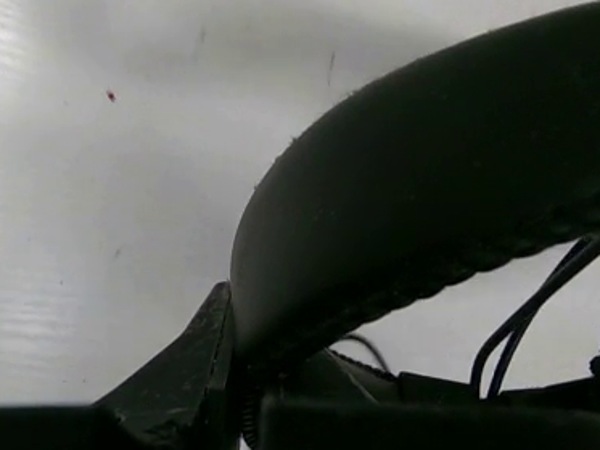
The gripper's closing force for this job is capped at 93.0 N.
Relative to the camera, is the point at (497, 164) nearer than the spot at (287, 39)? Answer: yep
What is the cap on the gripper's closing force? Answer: The closing force is capped at 93.0 N.
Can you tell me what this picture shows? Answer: It is a close view of a big, dark, curved object next to black gripper parts, with thin cables at the right and a pale grey-white surface behind.
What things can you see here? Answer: A large curved black object, some thin dark cables, black gripper parts and a pale surface with a few small marks.
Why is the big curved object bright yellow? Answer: It isn't yellow; the big curved object is black.
